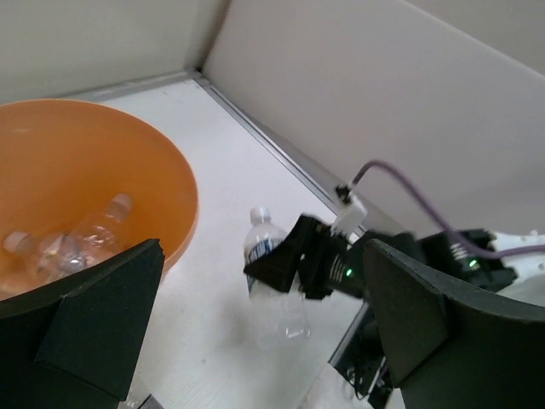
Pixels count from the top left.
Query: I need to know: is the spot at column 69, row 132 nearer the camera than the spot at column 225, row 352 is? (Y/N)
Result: Y
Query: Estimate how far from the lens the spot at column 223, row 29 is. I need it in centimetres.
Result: 88.4 cm
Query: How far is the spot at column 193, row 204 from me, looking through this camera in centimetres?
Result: 37.4 cm
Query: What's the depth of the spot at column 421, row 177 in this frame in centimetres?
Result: 76.3 cm
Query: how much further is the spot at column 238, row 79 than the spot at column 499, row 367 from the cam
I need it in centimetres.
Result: 86.0 cm
